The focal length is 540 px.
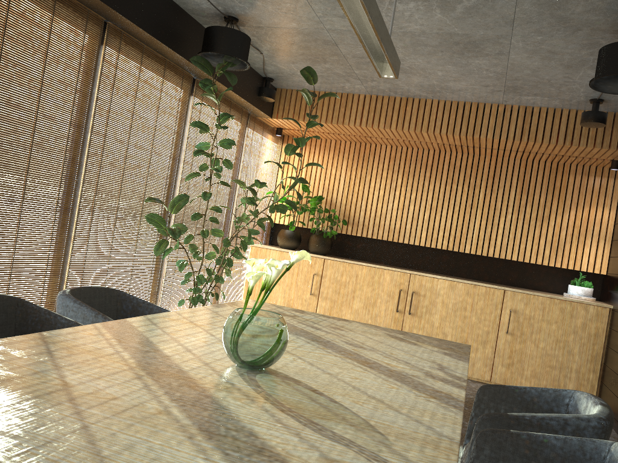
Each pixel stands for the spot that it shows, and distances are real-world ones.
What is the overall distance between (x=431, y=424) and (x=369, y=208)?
627 centimetres

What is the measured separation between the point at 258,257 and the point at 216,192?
5.02 ft

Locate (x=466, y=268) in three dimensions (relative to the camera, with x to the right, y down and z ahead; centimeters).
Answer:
(231, 54, 785)

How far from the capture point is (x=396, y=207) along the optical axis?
801 cm

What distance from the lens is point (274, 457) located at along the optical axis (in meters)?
1.46

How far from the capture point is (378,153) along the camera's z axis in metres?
8.14

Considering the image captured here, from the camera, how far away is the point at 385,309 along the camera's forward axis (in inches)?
290

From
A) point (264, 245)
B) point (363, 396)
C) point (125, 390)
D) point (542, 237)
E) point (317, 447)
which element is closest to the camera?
point (317, 447)

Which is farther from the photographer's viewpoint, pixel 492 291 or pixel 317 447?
pixel 492 291

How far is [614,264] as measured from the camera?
267 inches

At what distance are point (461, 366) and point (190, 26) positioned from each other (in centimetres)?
412

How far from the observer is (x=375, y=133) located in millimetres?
7361

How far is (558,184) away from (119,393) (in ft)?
22.9

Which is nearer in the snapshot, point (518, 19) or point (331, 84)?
point (518, 19)

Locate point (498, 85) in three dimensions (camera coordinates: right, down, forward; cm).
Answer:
(209, -161, 590)

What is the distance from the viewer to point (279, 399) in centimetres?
197

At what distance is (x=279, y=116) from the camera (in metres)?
7.44

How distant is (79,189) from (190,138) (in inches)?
69.5

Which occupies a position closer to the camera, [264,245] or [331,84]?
[331,84]

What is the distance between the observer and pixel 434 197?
7849 millimetres

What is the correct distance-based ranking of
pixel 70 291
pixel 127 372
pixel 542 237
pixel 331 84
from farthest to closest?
1. pixel 542 237
2. pixel 331 84
3. pixel 70 291
4. pixel 127 372

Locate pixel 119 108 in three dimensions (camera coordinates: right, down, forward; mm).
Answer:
(-1727, -1117, 4868)

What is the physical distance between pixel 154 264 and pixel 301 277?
2558 mm
